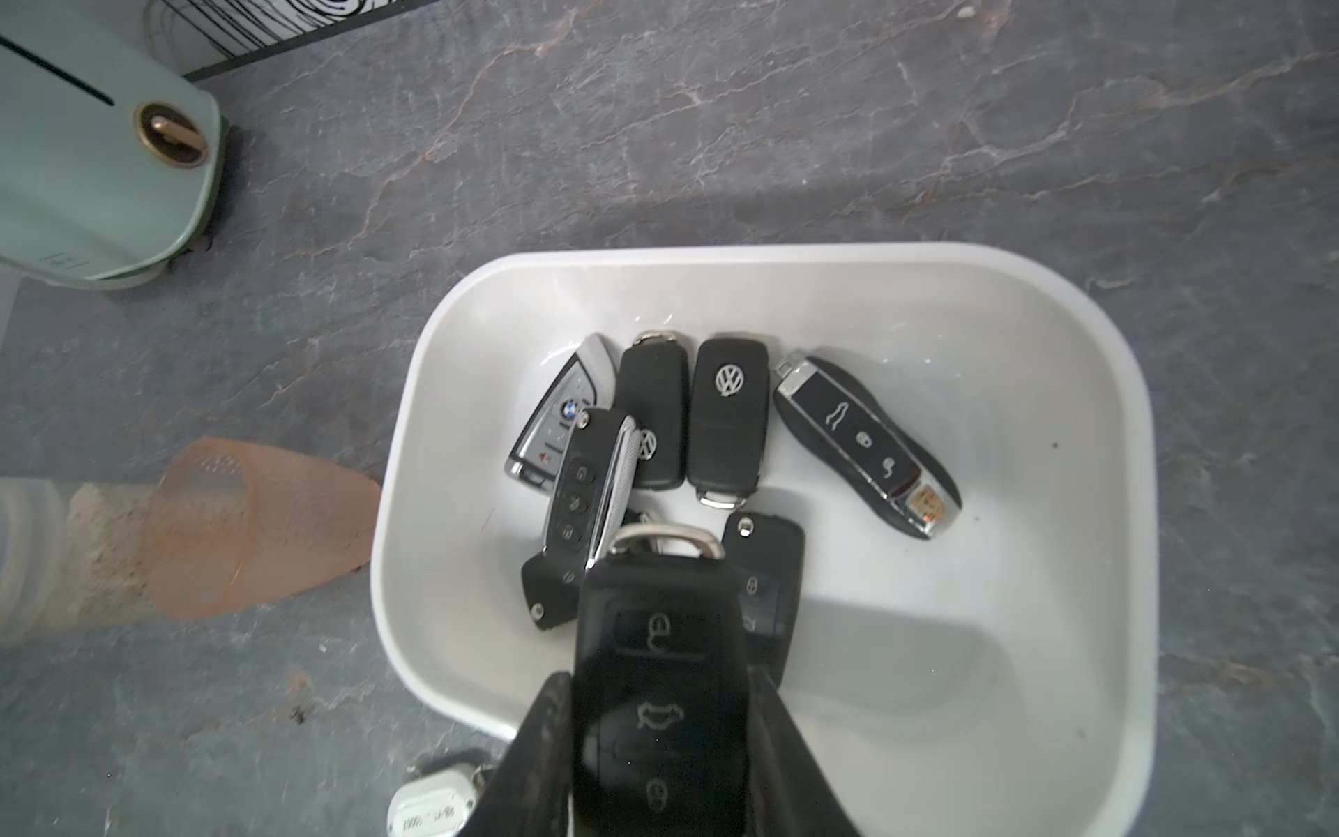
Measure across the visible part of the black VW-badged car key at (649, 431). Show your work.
Real size ≈ 6.9 cm
Edge pixels: (648, 488), (652, 331)
Apparent size = √((652 − 648)² + (488 − 331)²) = 157 px
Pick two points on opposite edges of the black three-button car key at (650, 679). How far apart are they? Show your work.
Real size ≈ 3.1 cm
Edge pixels: (572, 678), (747, 681)
Apparent size = √((747 − 572)² + (681 − 678)²) = 175 px
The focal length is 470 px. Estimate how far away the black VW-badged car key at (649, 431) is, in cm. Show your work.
Depth = focal length × real size / apparent size = 470 × 6.9 / 157 = 20.7 cm
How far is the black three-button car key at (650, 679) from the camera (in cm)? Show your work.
Depth = focal length × real size / apparent size = 470 × 3.1 / 175 = 8.3 cm
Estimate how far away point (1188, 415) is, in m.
0.17
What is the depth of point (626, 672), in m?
0.08
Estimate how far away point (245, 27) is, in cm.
42.1
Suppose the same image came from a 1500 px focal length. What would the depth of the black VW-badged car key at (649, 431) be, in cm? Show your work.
Depth = focal length × real size / apparent size = 1500 × 6.9 / 157 = 65.9 cm
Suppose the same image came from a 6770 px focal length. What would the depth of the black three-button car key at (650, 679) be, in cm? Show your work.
Depth = focal length × real size / apparent size = 6770 × 3.1 / 175 = 119.9 cm
